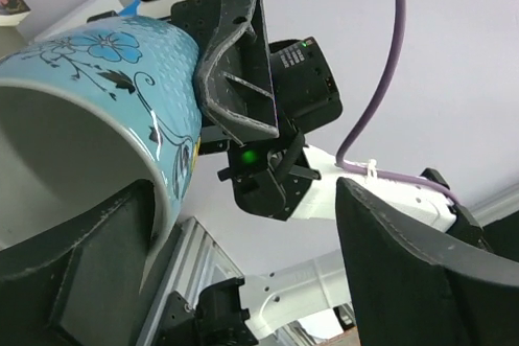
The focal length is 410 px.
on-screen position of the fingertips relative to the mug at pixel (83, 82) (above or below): Below
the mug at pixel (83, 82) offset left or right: Left: 45 millimeters
